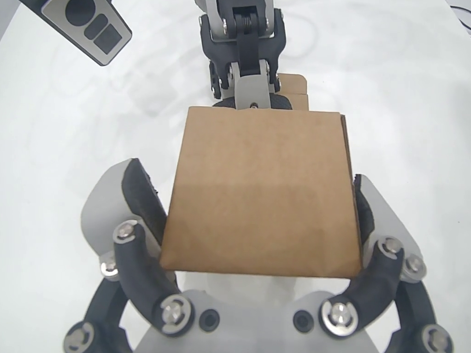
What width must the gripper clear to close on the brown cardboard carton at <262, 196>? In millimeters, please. roughly 80mm
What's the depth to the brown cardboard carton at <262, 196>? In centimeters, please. Roughly 9.7cm.
